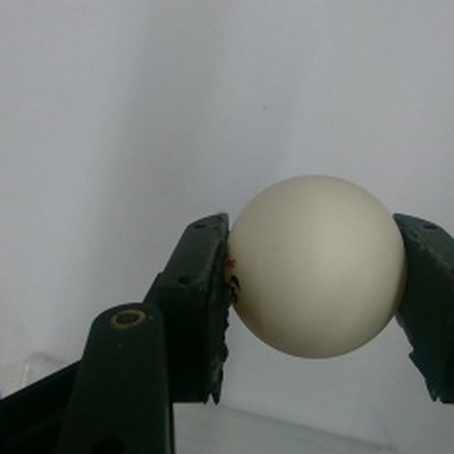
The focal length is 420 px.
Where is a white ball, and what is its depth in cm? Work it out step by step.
Position in the image: (315, 272)
Endpoints: (227, 267), (404, 267)
Apparent span = 404 − 227 = 177 px
Real span ≈ 3.3 cm
Distance = focal length × real span ÷ apparent span = 420 × 3.3 ÷ 177 = 7.8 cm
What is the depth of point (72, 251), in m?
0.290
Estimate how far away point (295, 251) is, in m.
0.073
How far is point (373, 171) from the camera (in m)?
0.263
